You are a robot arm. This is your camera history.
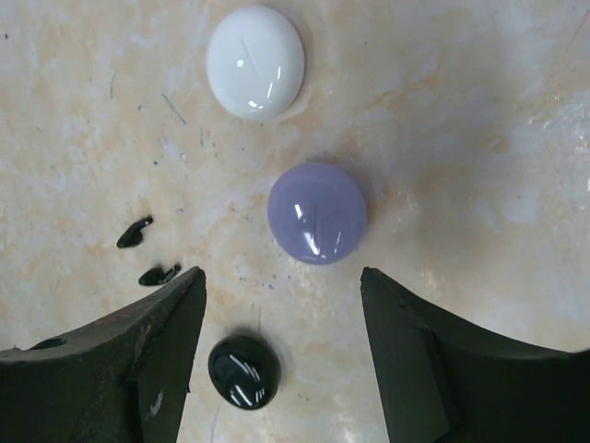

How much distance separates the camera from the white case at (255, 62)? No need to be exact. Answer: 6 inches
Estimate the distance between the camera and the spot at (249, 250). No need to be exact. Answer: 8 inches
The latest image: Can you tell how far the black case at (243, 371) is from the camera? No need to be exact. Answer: 9 inches
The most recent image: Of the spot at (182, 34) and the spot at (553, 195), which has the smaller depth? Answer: the spot at (553, 195)
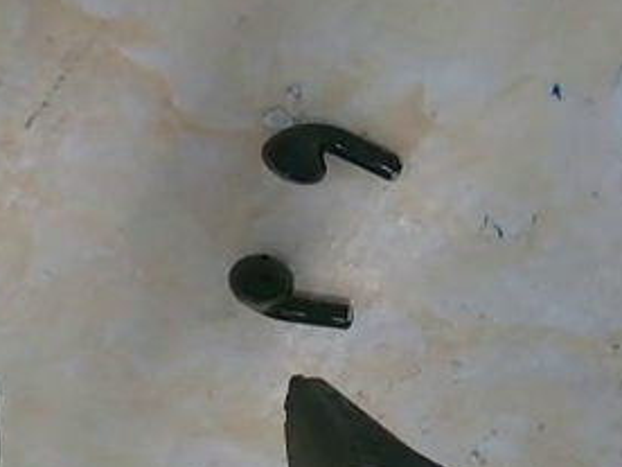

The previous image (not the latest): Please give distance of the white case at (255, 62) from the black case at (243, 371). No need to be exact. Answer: 7 inches
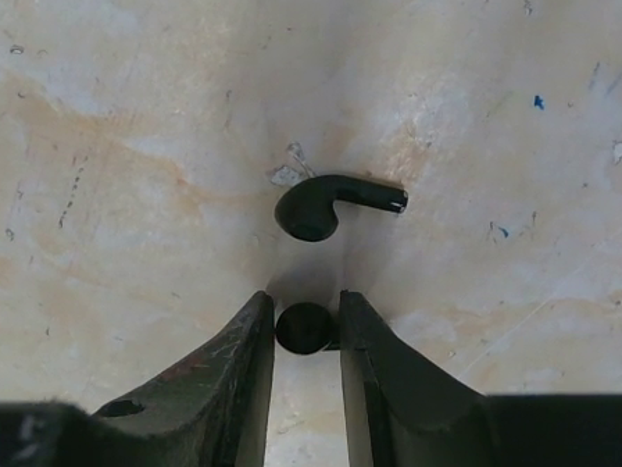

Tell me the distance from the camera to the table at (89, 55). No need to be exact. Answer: 5 inches
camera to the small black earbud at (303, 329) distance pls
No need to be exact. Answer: 6 inches
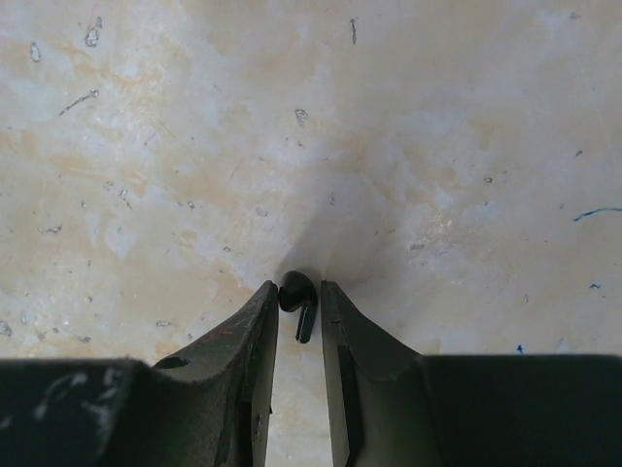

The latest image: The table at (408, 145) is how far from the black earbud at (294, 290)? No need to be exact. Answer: 3 inches
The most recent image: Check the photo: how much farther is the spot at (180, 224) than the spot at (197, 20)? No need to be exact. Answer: 1 inch
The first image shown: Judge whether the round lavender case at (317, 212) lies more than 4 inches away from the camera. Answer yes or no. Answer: yes
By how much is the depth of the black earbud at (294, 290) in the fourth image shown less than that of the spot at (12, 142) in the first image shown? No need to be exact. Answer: 6 inches
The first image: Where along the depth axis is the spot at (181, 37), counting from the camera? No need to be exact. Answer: 8 inches
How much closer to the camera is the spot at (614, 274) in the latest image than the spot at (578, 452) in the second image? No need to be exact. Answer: 4 inches
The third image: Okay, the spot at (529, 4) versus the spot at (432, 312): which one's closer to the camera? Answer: the spot at (529, 4)
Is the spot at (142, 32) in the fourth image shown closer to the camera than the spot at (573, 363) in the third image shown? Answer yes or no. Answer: yes
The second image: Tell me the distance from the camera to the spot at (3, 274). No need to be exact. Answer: 8 inches
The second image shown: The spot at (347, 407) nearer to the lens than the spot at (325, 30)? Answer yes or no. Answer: yes
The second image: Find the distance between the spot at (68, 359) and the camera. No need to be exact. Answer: 9 inches
